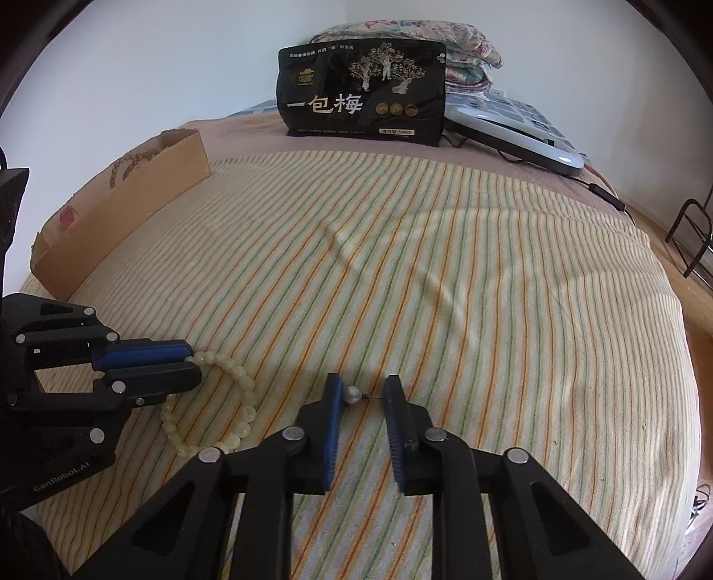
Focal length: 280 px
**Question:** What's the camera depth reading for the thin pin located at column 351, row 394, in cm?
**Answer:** 11.7 centimetres

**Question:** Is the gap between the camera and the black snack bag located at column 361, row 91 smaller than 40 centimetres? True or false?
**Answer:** True

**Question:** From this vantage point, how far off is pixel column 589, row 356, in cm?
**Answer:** 12.0 centimetres

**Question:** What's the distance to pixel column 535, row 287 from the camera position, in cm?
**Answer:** 15.0 centimetres

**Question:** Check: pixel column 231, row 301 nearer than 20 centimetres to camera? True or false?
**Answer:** True

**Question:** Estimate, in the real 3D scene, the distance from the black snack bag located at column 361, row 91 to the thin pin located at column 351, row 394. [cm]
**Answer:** 35.7 centimetres

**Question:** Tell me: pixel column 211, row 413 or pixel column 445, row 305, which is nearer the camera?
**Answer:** Pixel column 211, row 413

